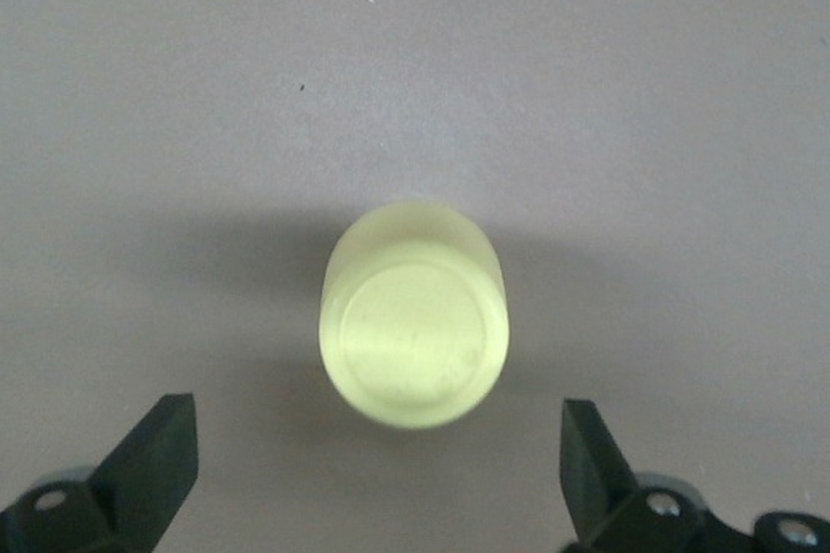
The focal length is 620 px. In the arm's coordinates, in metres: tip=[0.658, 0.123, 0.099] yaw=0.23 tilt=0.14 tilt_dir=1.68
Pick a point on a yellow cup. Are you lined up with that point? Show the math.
Yellow cup: at (412, 329)
Where the gripper would land: (387, 391)
Gap right in the picture: about 0.007 m
Gap up in the picture: about 0.019 m
Picture right, in the arm's axes = (cos(yaw), sin(yaw)) = (cos(0.23), sin(0.23)) = (0.974, 0.228)
Picture up, in the arm's axes = (-sin(yaw), cos(yaw)) = (-0.228, 0.974)
Move = gap right * picture right + gap up * picture up = 0.007 * (0.974, 0.228) + 0.019 * (-0.228, 0.974) = (0.002, 0.020) m
Target = tip + move = (0.658, 0.123) + (0.002, 0.020) = (0.660, 0.143) m
Distance to move = sqrt(0.002^2 + 0.020^2) = 0.02010 m
Lined up (within 0.02 m)? 0.02010 >= 0.02, so no
